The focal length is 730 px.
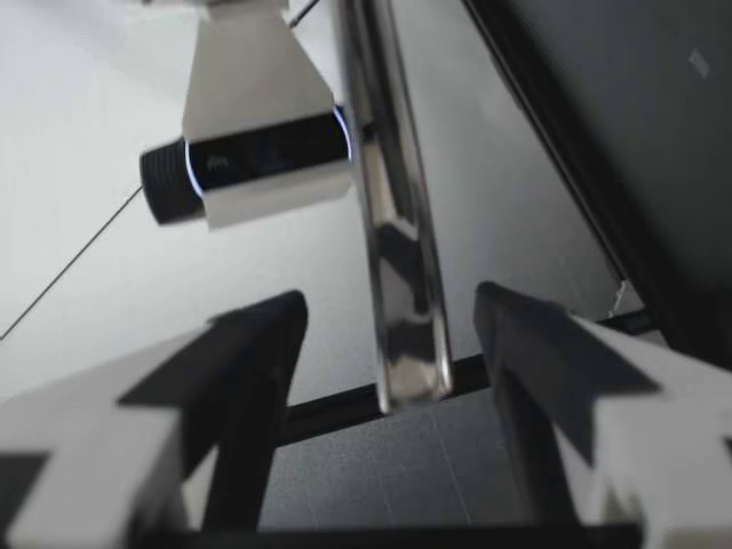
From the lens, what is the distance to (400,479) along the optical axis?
574 millimetres

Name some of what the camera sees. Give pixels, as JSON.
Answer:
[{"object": "handle", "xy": [396, 262]}]

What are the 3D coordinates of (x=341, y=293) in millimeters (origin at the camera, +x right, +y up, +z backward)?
(-43, -21, -669)

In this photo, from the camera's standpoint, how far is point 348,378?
63.4cm

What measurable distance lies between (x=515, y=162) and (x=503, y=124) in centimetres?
4.5

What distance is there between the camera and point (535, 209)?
0.687 metres

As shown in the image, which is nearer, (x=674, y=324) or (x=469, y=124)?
(x=674, y=324)

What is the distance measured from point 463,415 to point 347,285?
0.542ft

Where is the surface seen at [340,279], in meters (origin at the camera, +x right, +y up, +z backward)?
(-0.045, -0.009, -0.675)

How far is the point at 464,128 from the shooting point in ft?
2.403

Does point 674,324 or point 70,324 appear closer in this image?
point 674,324

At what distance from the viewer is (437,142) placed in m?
0.732

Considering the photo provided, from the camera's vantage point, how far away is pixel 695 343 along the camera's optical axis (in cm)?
53.0

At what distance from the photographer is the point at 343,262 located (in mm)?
681

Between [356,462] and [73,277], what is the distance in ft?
1.123

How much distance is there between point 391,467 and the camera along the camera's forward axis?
0.579m

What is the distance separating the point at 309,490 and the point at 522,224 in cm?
30.6

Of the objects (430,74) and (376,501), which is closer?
(376,501)
